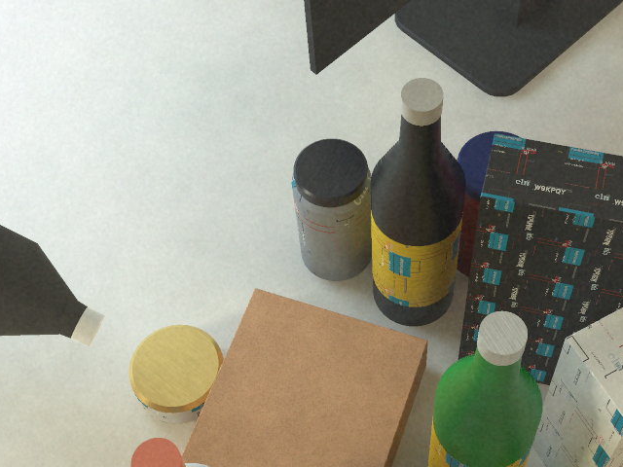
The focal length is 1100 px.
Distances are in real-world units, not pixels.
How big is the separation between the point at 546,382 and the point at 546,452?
7.4cm

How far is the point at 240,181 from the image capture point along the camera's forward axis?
1115 millimetres

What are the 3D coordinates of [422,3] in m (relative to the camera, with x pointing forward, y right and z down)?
(1.207, 0.122, -0.252)

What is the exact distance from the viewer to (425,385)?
99.2cm

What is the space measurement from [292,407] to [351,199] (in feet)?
0.597

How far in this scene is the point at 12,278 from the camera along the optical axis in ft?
2.921

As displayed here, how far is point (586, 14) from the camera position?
1186mm

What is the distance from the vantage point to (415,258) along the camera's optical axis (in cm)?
91.1

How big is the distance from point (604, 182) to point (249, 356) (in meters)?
0.353

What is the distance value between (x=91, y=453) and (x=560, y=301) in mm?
432

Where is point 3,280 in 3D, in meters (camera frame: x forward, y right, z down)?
(0.888, -0.248, 0.038)

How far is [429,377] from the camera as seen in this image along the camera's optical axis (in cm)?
99.6

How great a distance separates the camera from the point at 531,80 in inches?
45.48

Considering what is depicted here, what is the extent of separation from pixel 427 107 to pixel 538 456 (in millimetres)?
352

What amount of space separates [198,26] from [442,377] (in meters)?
0.587

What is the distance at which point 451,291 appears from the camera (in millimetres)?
1003

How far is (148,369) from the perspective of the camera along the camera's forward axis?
0.978m

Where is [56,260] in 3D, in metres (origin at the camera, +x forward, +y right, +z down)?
(1.081, -0.249, 0.026)
